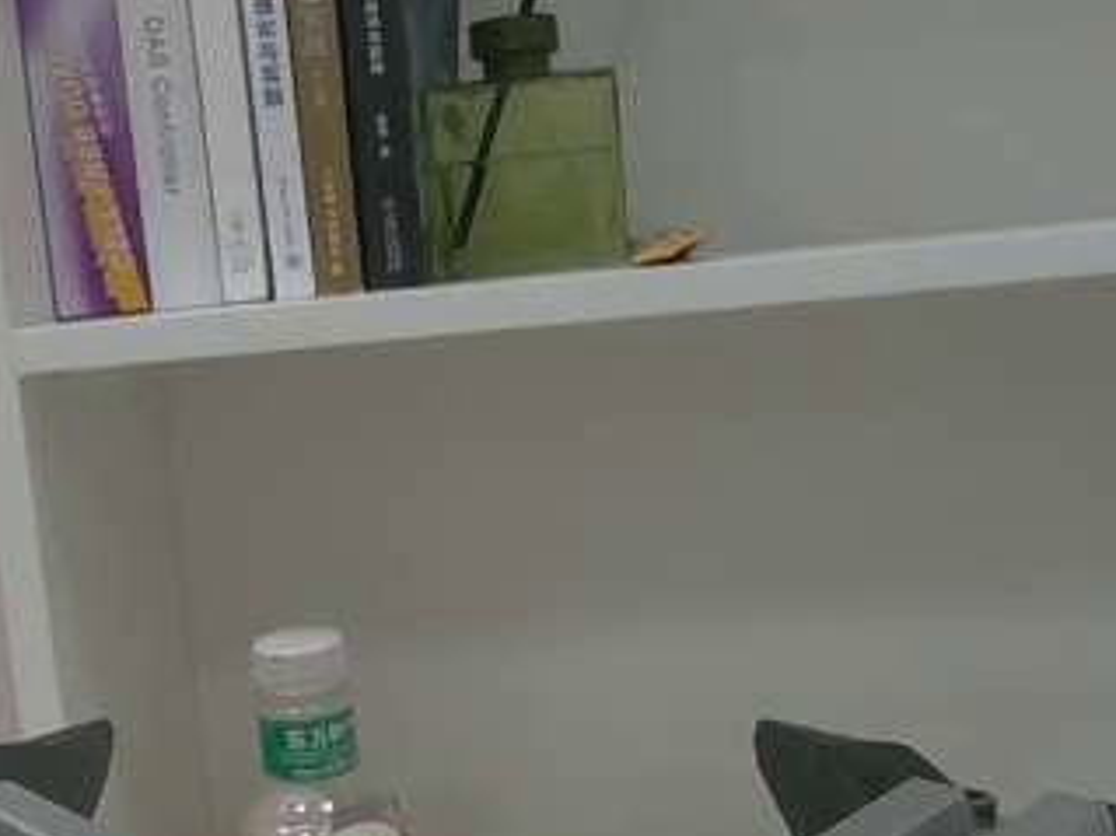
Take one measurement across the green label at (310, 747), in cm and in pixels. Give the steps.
Actual span ≈ 4.0 cm
Edges: (260, 753), (354, 742)
Span in the image = √((354 - 260)² + (753 - 742)²) = 95 px
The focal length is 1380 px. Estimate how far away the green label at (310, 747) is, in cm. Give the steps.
Distance = focal length · actual span / span in the image = 1380 · 4.0 / 95 = 58.1 cm
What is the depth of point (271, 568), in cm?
79.4
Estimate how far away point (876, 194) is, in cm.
73.9
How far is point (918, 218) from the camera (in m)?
0.74
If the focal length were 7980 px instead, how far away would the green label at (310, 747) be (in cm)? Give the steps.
Distance = focal length · actual span / span in the image = 7980 · 4.0 / 95 = 336.0 cm
